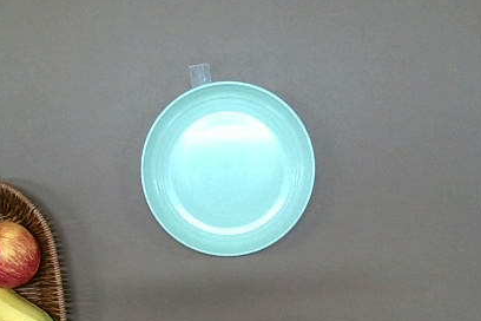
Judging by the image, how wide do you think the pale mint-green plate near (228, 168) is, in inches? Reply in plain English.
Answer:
The pale mint-green plate near (228, 168) is approximately 7.8 in in width.
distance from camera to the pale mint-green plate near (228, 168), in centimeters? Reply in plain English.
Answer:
From the lens, the pale mint-green plate near (228, 168) is about 54.0 cm away.
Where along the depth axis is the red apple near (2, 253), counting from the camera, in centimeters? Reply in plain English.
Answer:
Measured from the camera, the red apple near (2, 253) is 49.7 cm away.
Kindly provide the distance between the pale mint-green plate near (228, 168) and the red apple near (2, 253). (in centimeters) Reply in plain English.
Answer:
The Euclidean distance from the pale mint-green plate near (228, 168) to the red apple near (2, 253) measures 27.0 cm.
